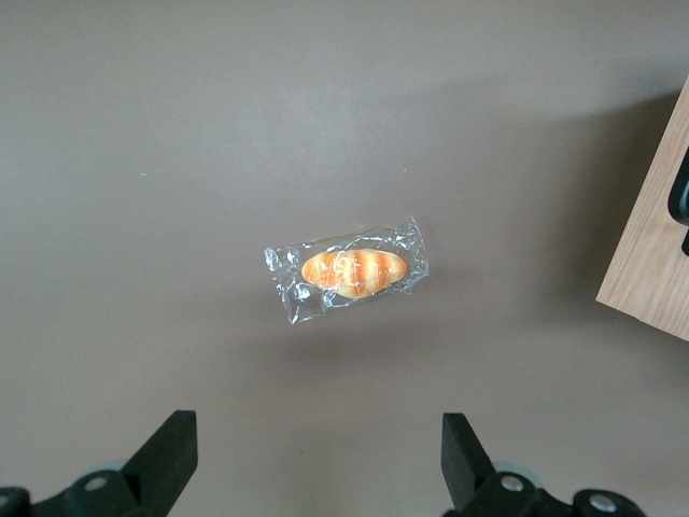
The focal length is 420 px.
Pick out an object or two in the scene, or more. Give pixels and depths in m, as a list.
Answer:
- roll [350, 269]: 0.503 m

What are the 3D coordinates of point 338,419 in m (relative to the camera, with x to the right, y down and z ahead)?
(-0.012, 0.210, 0.563)

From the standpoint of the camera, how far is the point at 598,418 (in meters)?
0.578

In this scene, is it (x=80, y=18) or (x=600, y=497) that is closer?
(x=600, y=497)

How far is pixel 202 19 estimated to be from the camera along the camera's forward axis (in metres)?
0.467

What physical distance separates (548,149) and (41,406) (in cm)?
73.0

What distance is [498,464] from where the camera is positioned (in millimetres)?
585

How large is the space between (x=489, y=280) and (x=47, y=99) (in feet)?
1.869

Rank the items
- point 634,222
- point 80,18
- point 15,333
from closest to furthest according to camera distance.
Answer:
1. point 634,222
2. point 80,18
3. point 15,333

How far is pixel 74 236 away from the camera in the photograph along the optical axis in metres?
0.506

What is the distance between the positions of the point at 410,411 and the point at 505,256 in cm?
24.1

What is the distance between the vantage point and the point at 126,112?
481mm

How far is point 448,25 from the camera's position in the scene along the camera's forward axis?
1.581ft

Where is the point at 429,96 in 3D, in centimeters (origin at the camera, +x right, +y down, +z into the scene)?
(9.6, -19.8, 49.2)

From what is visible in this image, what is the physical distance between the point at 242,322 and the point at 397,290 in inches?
7.95

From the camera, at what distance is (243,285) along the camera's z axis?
525 mm

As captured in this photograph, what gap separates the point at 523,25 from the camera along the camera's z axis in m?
0.487

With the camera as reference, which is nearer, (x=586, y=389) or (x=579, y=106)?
(x=579, y=106)
